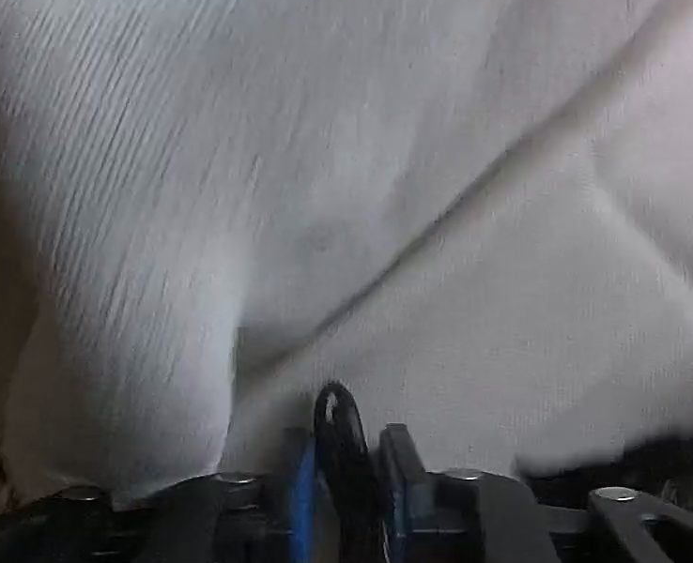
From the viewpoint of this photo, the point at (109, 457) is 0.080 metres away.
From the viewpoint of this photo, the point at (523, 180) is 0.160 metres away.
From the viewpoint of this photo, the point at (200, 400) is 0.077 metres away.
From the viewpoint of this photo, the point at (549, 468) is 0.153 metres away.
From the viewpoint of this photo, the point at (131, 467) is 0.083 metres away.
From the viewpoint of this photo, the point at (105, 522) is 0.086 metres away.
